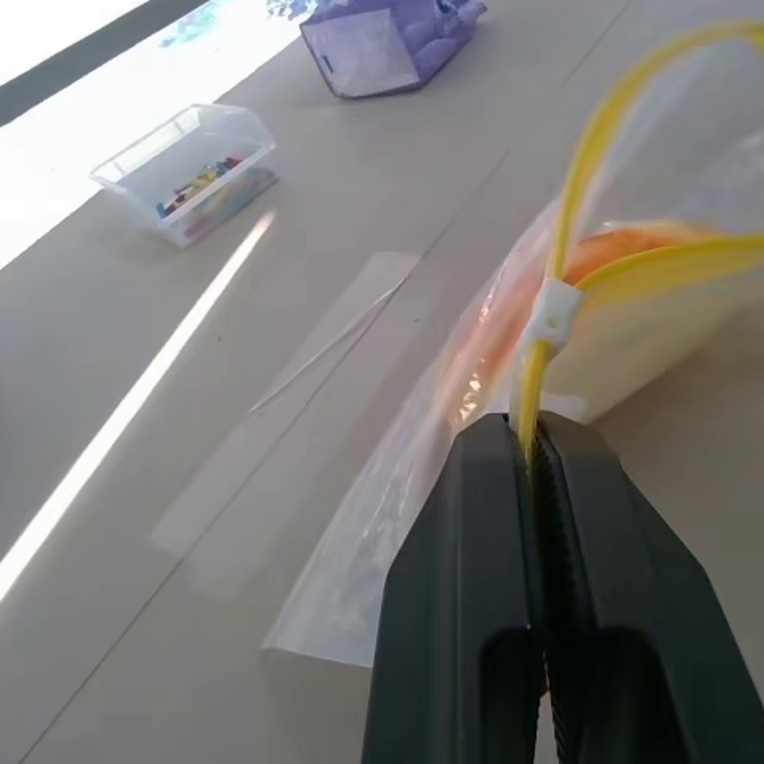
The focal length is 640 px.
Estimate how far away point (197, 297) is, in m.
0.378
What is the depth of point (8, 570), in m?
0.271
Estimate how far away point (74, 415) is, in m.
0.335
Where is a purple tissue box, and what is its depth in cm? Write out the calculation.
Location: (375, 44)
Edges: (309, 46), (462, 46)
Apparent size = 462 − 309 = 153 px
True size ≈ 11.8 cm
Depth = focal length × true size / apparent size = 640 × 11.8 / 153 = 49.4 cm
